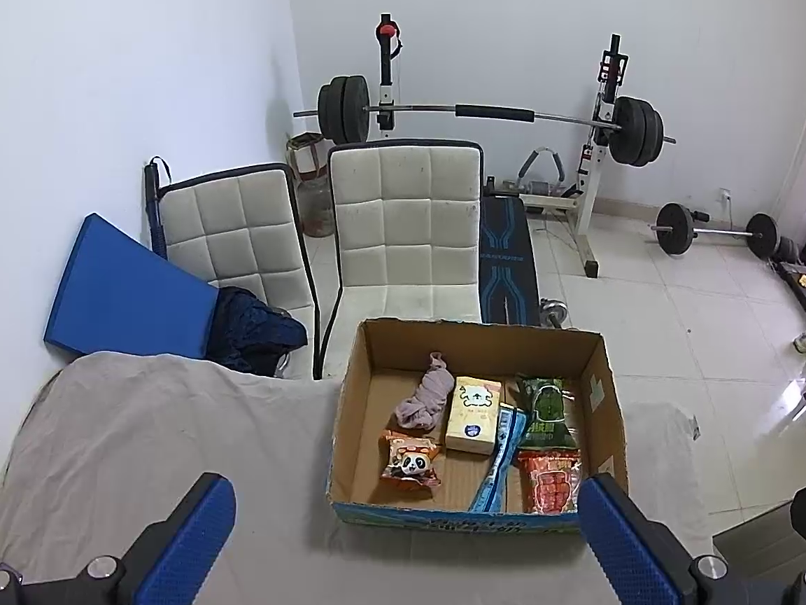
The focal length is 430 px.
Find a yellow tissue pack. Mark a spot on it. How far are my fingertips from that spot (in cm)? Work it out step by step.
Where the fingertips would meet: at (402, 460), depth ≈ 13.1 cm
Yellow tissue pack: at (473, 415), depth ≈ 54.6 cm
Ahead = object depth - fingertip depth = 54.6 - 13.1 = 41.5 cm
Right of the fingertips ≈ 9.1 cm
Down from the fingertips ≈ 5.2 cm
Total distance = sqrt(ahead^2 + right^2 + down^2) = sqrt(41.5^2 + 9.1^2 + 5.2^2) = 42.8 cm
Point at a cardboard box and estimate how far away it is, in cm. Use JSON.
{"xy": [601, 398], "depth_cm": 51.7}
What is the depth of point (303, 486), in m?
0.54
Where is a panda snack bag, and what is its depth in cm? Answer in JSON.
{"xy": [412, 462], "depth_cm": 49.7}
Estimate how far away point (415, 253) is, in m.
1.16
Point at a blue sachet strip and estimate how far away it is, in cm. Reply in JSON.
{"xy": [497, 461], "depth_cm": 51.8}
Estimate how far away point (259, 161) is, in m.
1.56
